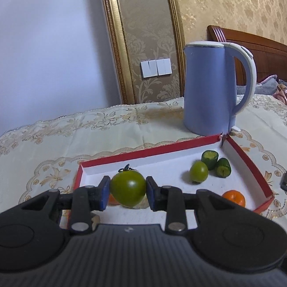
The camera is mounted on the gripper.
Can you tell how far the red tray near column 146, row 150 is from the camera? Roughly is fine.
about 329 mm
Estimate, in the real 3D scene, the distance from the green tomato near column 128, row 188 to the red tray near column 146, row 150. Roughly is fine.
about 198 mm
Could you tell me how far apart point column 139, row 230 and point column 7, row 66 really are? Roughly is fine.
about 1078 mm
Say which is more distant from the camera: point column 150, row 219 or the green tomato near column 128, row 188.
point column 150, row 219
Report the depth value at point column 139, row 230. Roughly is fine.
about 62 mm
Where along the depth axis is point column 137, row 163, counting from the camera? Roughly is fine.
about 333 mm
